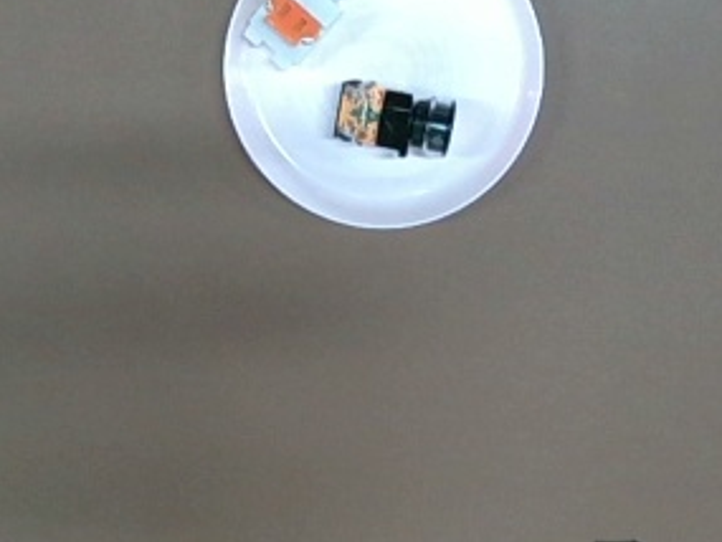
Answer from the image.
Give me the depth of pixel [718, 449]. Use a full sentence. Relative to the camera, pixel [718, 449] sits at a depth of 0.628 metres.
For this image, determine the depth of pixel [578, 431]. Use a full sentence. By my estimate, pixel [578, 431] is 0.628 metres from the camera.
Is pixel [21, 421] less than 1.2 metres from the camera? yep
Camera-to-pixel [29, 421] range? Use a full sentence. Looking through the camera, pixel [29, 421] is about 0.638 metres away.
I'm checking: pixel [112, 391] further than 0.99 metres from the camera? nope
Quick one: depth of pixel [49, 244]? Use a full sentence. From the lens, pixel [49, 244] is about 0.609 metres away.
I want to know how far pixel [203, 403] is from the camera. Use a full sentence. The depth of pixel [203, 403] is 0.632 metres.
